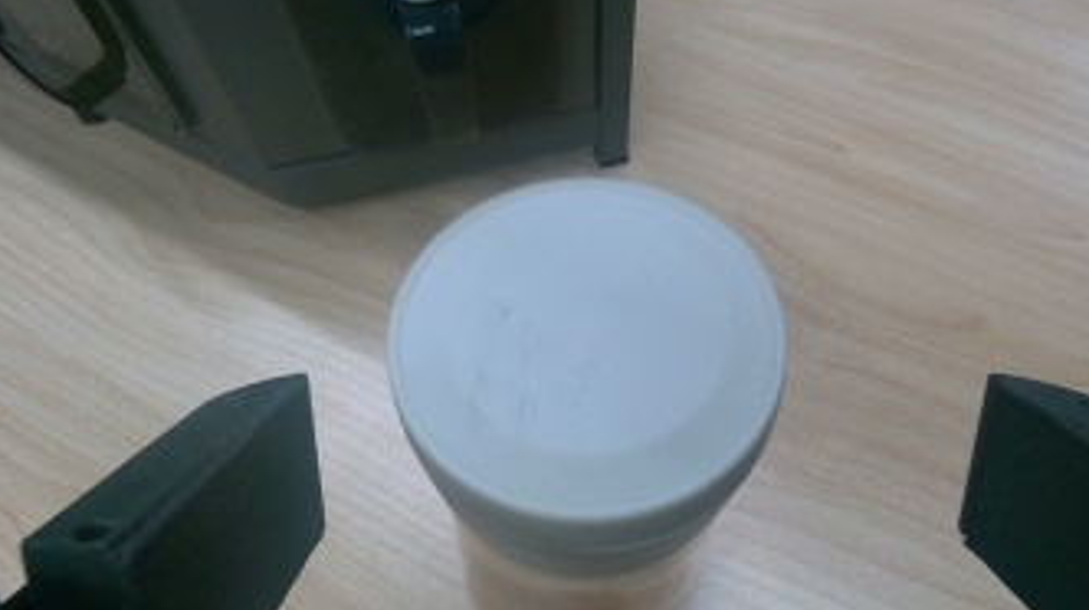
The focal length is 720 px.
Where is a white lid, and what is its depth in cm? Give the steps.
Pixel: (588, 332)
Edge pixels: (391, 373), (782, 373)
Size in pixels = 782 - 391 = 391 px
Actual size: about 5.0 cm
Distance from the camera = focal length * actual size / size in pixels = 720 * 5.0 / 391 = 9.2 cm
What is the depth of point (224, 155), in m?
0.25
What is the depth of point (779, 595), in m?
0.20
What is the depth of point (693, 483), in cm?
8.5
